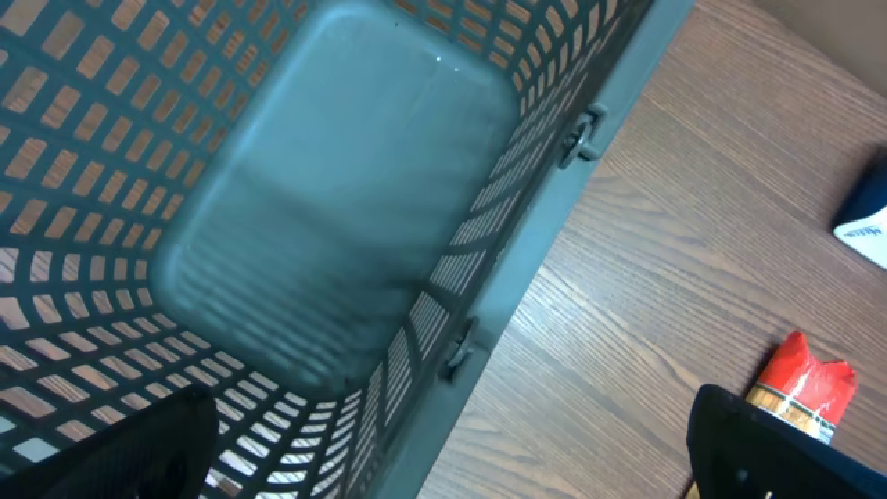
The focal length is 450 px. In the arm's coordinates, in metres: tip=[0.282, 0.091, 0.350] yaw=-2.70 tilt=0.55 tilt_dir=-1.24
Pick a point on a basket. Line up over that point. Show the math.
Basket: at (287, 191)
Spot straight below the gripper: (426, 342)
Gap right in the picture ~ -0.131 m
Gap up in the picture ~ 0.120 m
Picture right, in the arm's axes = (cos(yaw), sin(yaw)) = (cos(-2.70), sin(-2.70)) = (-0.904, -0.427)
Picture up, in the arm's axes = (-sin(yaw), cos(yaw)) = (0.427, -0.904)
Move = gap right * picture right + gap up * picture up = -0.131 * (-0.904, -0.427) + 0.120 * (0.427, -0.904) = (0.170, -0.053) m
Goal = tip + move = (0.282, 0.091) + (0.170, -0.053) = (0.452, 0.038) m
Length of the move = sqrt(0.170**2 + (-0.053)**2) = 0.178 m
Lined up before moving (within 0.02 m)? 0.178 >= 0.02, so no
